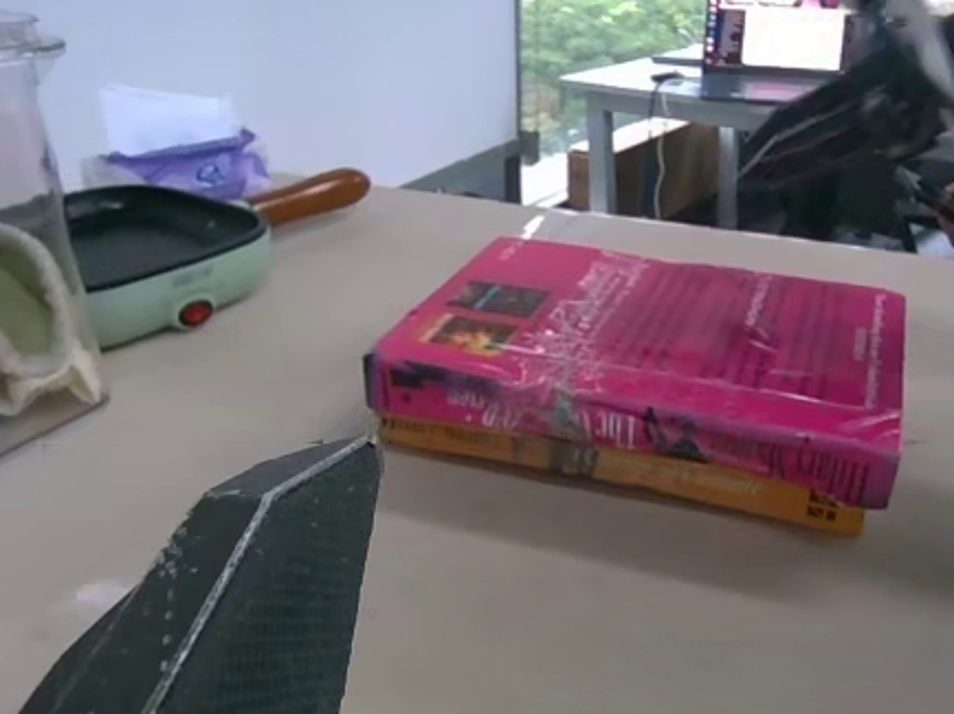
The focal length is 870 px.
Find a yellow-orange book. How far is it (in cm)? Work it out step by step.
Location: (627, 480)
Edge pixels: (384, 422), (862, 518)
Size in pixels = sqrt((862 - 384)^2 + (518 - 422)^2) = 488 px
Real size: about 22.3 cm
Depth = focal length * real size / size in pixels = 870 * 22.3 / 488 = 39.8 cm
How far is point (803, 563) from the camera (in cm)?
35.9
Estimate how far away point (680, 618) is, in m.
0.326
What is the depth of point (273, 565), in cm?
7.1
